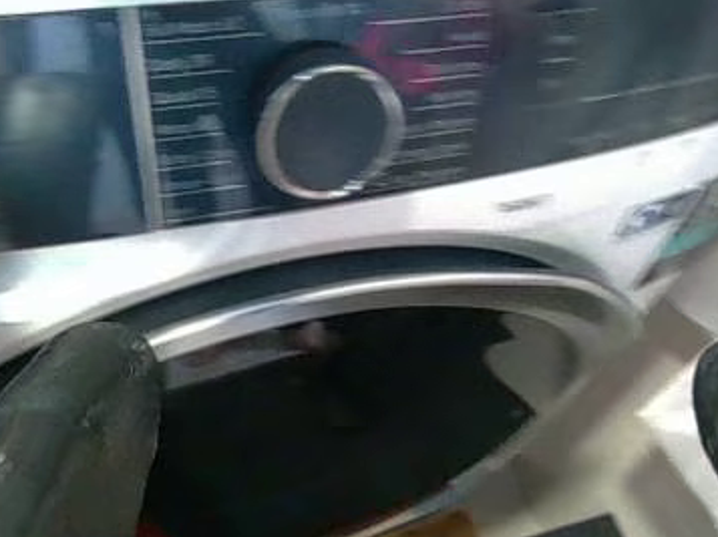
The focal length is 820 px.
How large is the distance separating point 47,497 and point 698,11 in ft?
1.083

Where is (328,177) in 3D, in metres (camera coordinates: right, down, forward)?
(-0.010, -0.031, 0.283)

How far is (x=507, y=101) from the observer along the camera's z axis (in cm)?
31.3

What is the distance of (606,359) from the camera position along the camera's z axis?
489 millimetres

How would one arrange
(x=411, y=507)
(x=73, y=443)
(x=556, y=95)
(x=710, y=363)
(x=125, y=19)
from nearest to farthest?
(x=73, y=443) → (x=710, y=363) → (x=125, y=19) → (x=556, y=95) → (x=411, y=507)

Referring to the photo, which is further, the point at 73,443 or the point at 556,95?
the point at 556,95

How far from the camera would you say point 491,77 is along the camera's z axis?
11.85 inches

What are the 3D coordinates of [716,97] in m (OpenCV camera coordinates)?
(0.163, -0.078, 0.374)

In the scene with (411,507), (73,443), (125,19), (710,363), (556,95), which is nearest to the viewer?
(73,443)

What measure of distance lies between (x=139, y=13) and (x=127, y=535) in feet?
0.607

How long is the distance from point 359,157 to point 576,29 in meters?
0.096

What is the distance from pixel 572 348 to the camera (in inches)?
18.98

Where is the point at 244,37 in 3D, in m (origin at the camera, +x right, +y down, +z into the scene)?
(-0.035, -0.070, 0.251)

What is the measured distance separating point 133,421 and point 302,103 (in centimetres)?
19.1

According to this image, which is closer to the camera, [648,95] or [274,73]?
[274,73]

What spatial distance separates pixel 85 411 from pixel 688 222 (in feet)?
1.438

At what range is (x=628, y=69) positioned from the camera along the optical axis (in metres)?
0.331

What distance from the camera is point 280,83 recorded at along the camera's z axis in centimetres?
25.8

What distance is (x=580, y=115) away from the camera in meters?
0.338

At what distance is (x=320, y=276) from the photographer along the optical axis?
1.056 ft

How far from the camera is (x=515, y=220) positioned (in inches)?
14.61

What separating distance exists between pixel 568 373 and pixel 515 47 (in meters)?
0.276

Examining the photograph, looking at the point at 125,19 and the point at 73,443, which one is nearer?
the point at 73,443
